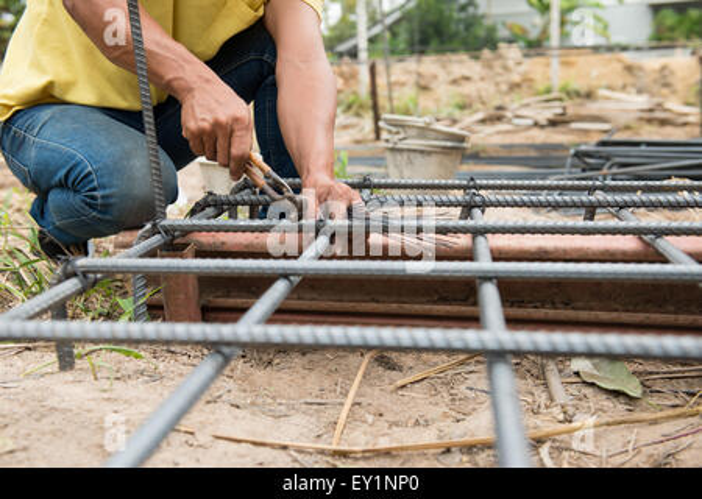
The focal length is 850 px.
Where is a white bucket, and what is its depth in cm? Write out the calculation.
Position in the image: (420, 128)
Opposite edges: (381, 122), (468, 136)
Span in pixels = √((468 - 381)² + (136 - 122)²) = 88 px
Actual span ≈ 25.7 cm
Distance from the camera = focal length · actual span / span in pixels = 850 · 25.7 / 88 = 248.2 cm
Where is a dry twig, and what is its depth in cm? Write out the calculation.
Position in the image: (351, 398)
Opposite edges: (333, 445), (373, 350)
Span in pixels = √((373 - 333)² + (445 - 350)²) = 103 px
Actual span ≈ 12.2 cm
Distance from the camera = focal length · actual span / span in pixels = 850 · 12.2 / 103 = 100.7 cm
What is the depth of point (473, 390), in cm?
107.5
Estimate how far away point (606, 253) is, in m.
1.145
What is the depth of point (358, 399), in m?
1.051
